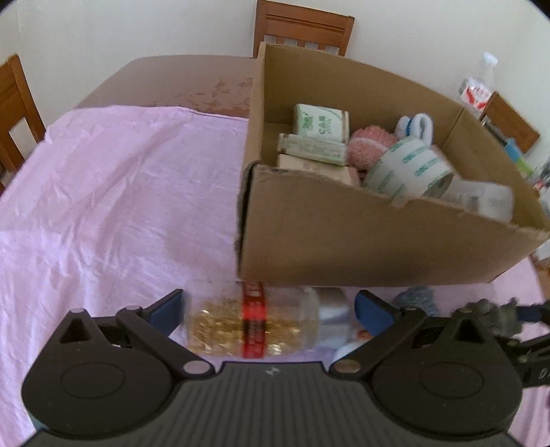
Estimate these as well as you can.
The box located at (343, 248) sits 13.4 cm from the camera.
Along the camera's viewing axis, pixel (189, 84) is 35.7 cm out.
Comparing the pink cloth located at (120, 189) and pixel (204, 37), the more distant object is pixel (204, 37).
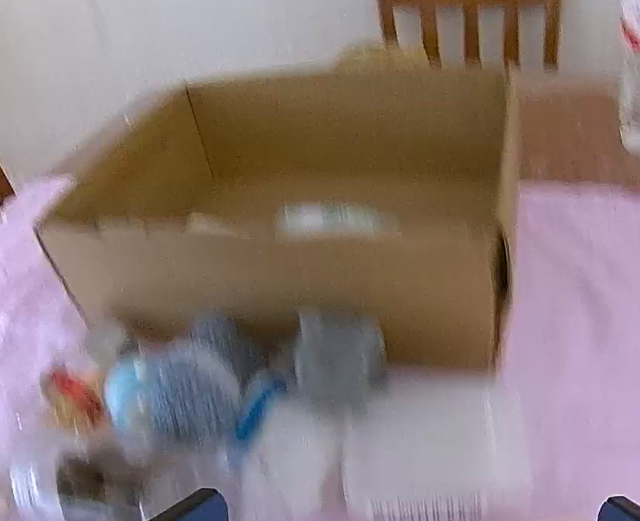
Pixel (533, 38) sits 108.0 cm from the camera.
Along the camera's viewing axis, pixel (52, 6) is 139.0 cm out.
Comparing pixel (235, 55) and pixel (91, 352), the more distant object is pixel (235, 55).
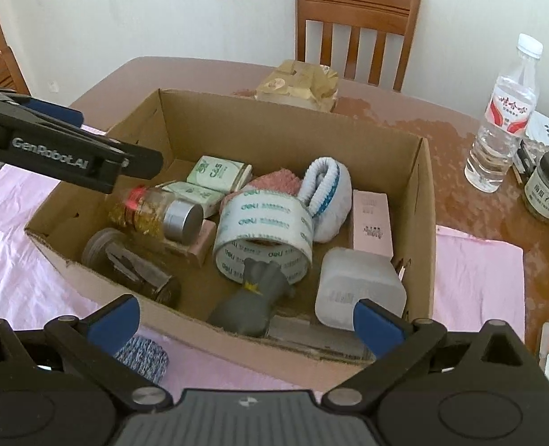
The grey glove located at (255, 296) sits 24.9 cm from the camera.
Along the camera's viewing axis, pixel (172, 75) is 57.3 cm out.
Comparing pixel (287, 339) and pixel (374, 107), the more distant object is pixel (374, 107).
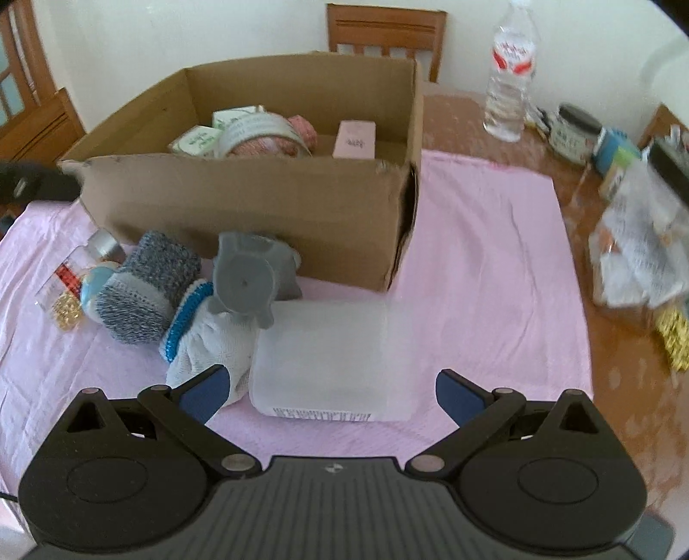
The grey-blue knitted roll located at (147, 284) sits 17.7 cm from the camera.
Along the camera's viewing axis, the open cardboard box located at (259, 207) is 17.3 cm out.
Comparing the pink carton located at (355, 140) and the white cloth located at (211, 340), the more distant object is the pink carton.
